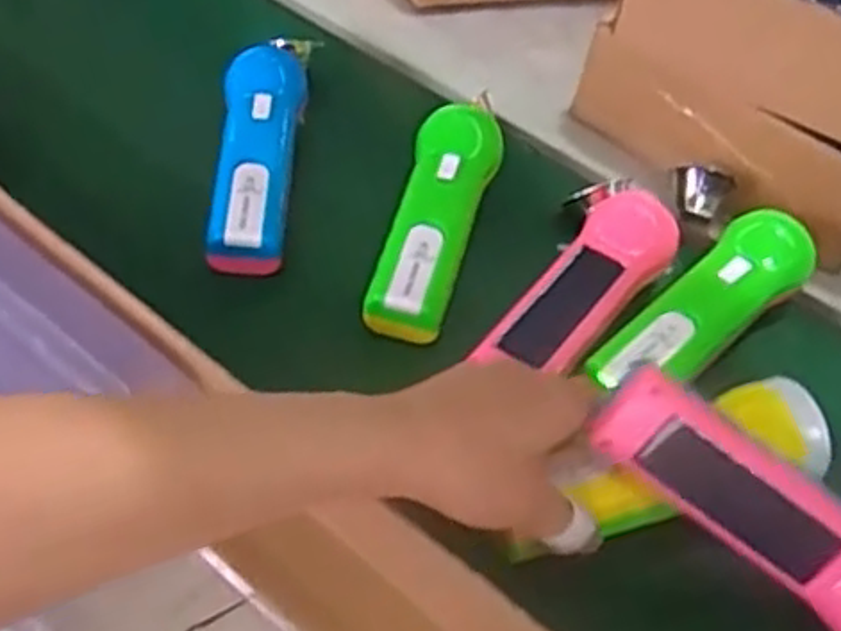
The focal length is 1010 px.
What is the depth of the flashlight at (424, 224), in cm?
58.9
